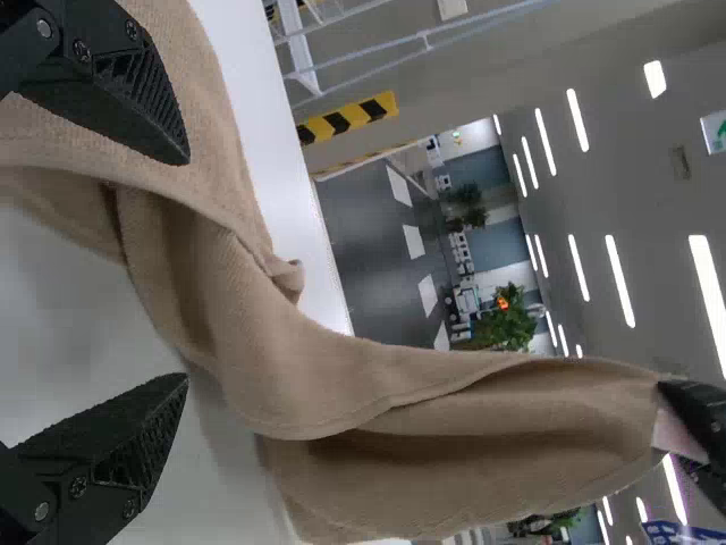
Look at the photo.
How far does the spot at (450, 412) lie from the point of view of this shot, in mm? ~291 millimetres
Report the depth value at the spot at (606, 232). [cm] ~609.1 centimetres
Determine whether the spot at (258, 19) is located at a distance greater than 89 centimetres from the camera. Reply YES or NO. NO
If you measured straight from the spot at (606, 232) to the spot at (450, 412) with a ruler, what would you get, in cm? ~669.9 centimetres
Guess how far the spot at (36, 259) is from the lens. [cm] ~21.0 centimetres
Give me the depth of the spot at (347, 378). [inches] ~11.8 inches
